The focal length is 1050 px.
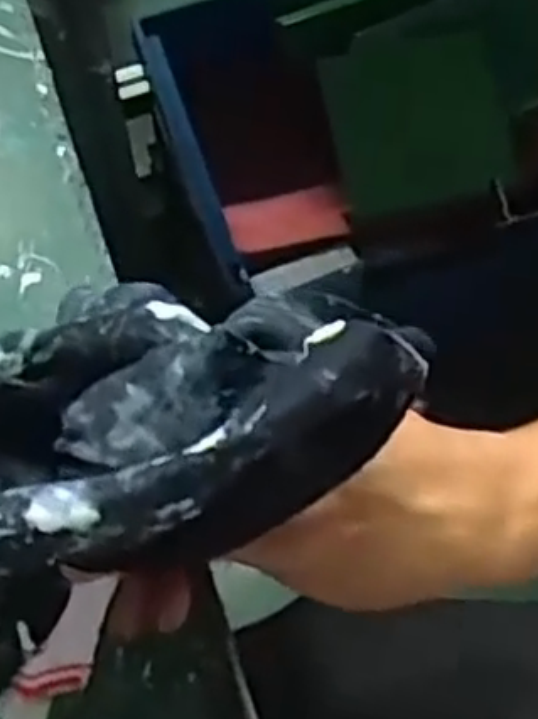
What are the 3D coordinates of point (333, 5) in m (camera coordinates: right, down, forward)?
(0.063, -0.344, 0.991)

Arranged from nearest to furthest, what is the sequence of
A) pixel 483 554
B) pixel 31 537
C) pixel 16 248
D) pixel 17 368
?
pixel 31 537 < pixel 17 368 < pixel 483 554 < pixel 16 248

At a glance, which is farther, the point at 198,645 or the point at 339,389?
the point at 198,645

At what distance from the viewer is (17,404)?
0.810 feet

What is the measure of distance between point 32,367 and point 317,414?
0.229 feet

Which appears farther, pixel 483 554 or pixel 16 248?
pixel 16 248

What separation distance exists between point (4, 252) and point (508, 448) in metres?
0.177

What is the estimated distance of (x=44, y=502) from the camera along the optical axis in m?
0.216

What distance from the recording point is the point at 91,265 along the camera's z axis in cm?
35.7

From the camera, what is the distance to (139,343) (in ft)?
0.834

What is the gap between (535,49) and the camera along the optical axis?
0.998 m

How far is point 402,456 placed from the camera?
283 millimetres

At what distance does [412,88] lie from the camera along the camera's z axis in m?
0.985

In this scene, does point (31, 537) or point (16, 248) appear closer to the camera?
point (31, 537)

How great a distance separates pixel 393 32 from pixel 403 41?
13 mm

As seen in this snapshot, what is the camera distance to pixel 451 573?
0.946 ft

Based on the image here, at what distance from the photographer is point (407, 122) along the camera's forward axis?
3.230 feet

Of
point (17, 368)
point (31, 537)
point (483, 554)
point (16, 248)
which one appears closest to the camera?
point (31, 537)

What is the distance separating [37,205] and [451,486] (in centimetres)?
17.5

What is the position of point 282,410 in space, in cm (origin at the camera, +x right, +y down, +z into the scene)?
(0.3, 1.0, 21.8)

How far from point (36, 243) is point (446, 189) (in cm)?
70.6

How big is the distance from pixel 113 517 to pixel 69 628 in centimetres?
7.8

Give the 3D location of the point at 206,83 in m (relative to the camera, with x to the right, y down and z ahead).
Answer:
(-0.061, -0.272, 1.009)
